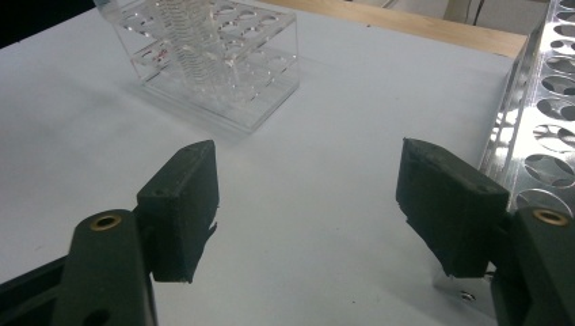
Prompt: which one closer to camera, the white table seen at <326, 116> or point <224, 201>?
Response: Point <224, 201>

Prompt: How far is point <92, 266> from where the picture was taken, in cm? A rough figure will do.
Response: 6 centimetres

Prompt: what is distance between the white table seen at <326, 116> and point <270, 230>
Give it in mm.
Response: 122 millimetres

